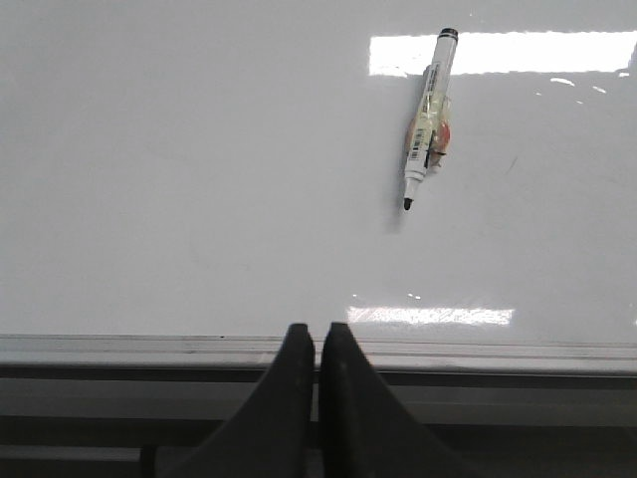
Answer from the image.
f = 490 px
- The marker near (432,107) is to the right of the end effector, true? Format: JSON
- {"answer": true}
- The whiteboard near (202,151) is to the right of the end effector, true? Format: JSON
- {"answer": false}
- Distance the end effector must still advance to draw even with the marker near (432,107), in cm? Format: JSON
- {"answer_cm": 25.3}
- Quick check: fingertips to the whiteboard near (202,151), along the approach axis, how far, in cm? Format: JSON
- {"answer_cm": 25.5}
